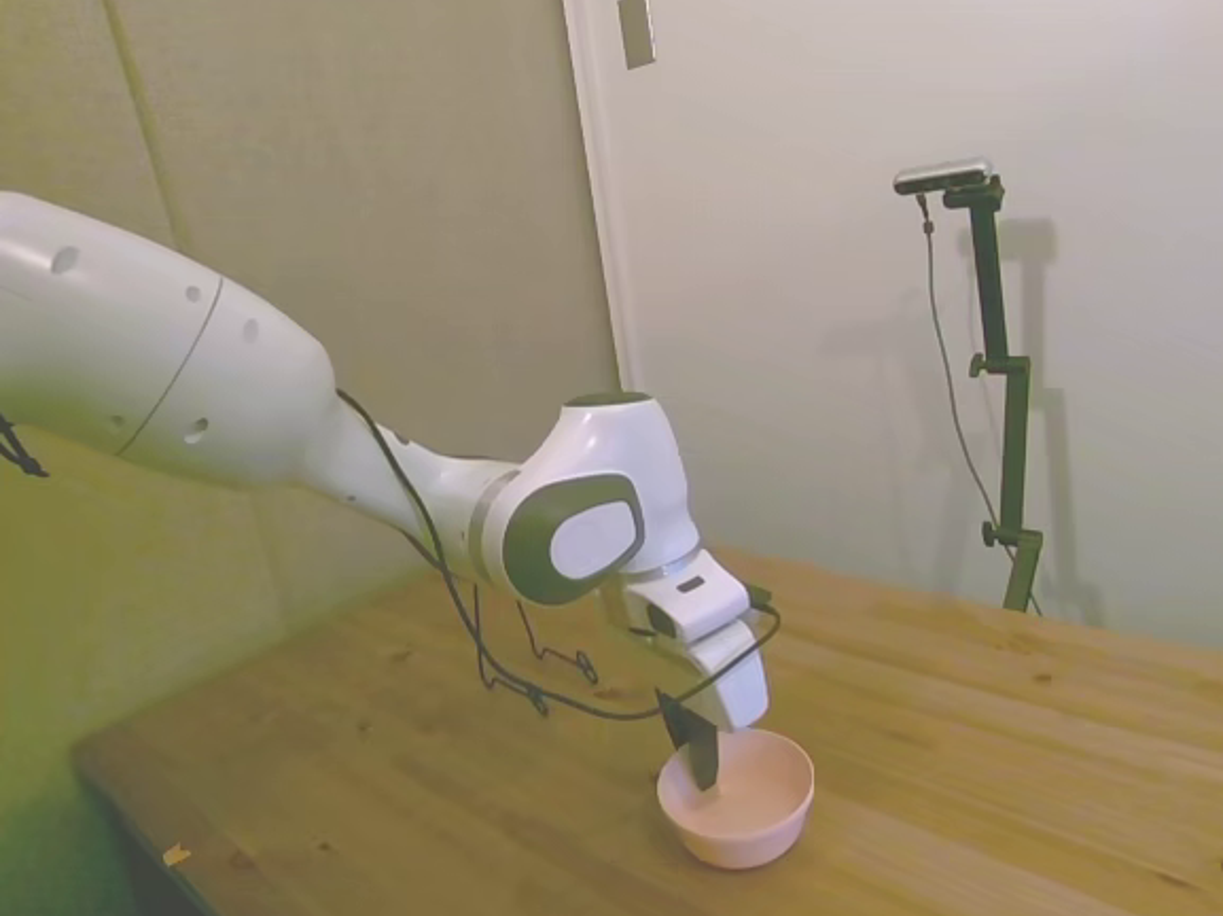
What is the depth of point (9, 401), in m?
0.380
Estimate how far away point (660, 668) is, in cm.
67.7
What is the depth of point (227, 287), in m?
0.435
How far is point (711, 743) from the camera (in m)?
0.695
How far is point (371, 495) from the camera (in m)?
0.591
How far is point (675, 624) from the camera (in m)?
0.597
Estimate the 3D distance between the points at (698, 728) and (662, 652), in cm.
7.3
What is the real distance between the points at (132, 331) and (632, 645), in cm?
45.1
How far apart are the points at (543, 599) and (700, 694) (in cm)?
15.5
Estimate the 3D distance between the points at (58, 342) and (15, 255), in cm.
4.1
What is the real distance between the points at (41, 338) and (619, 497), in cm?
33.2
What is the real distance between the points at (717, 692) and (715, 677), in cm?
1.3
